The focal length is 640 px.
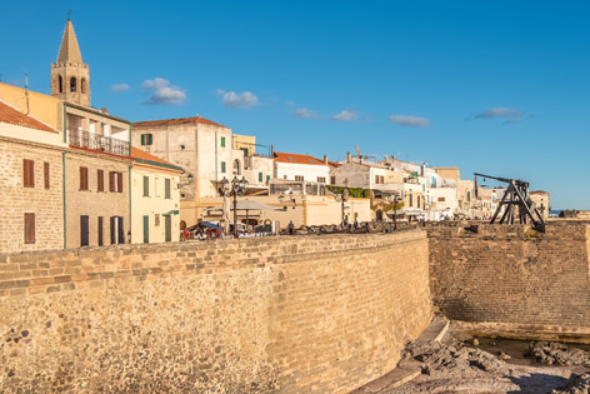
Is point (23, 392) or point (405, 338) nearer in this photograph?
point (23, 392)

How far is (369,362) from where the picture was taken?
17869 mm

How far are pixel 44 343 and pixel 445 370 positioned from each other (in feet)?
41.6

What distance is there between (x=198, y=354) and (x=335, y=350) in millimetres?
4844

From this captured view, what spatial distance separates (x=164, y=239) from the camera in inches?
1050

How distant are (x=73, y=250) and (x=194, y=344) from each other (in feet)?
9.88

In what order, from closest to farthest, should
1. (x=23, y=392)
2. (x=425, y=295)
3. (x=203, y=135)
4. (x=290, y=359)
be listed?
(x=23, y=392) < (x=290, y=359) < (x=425, y=295) < (x=203, y=135)

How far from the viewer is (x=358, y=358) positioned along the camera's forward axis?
17.3m

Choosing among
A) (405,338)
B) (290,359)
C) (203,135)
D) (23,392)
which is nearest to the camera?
(23,392)

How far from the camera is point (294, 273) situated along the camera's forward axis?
15020 mm

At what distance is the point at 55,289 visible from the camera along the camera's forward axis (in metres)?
10.4

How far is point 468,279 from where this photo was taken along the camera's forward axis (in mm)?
27360

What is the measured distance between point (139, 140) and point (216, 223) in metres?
15.8

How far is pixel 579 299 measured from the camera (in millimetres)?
25573

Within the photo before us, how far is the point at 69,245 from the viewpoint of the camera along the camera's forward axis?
19.8 metres

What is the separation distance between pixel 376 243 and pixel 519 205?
47.1 ft

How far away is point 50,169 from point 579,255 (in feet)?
66.4

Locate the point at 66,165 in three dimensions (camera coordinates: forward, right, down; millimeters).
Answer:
(20022, -6634, -876)

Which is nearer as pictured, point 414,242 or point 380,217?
point 414,242

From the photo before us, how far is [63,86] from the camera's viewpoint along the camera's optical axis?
28662mm

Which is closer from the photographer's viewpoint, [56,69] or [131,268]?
[131,268]

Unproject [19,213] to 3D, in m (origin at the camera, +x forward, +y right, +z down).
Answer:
(17.83, -7.12, 0.47)

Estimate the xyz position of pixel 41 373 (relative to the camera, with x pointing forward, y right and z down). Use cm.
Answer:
(1012, -378, 268)
